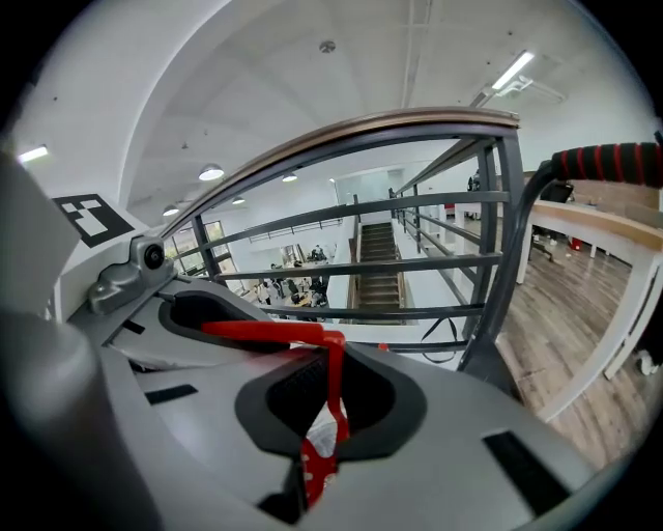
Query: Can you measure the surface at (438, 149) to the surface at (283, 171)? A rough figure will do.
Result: 693 cm
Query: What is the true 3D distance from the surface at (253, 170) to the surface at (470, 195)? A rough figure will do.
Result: 65 cm
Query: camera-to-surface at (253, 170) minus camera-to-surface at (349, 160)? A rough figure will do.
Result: -511 cm
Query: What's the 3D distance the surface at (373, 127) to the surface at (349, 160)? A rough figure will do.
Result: 659 cm
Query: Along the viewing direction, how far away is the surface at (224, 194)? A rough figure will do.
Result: 52 cm
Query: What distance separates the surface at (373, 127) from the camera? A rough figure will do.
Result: 30 cm
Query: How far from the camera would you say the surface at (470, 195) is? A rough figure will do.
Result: 31 cm
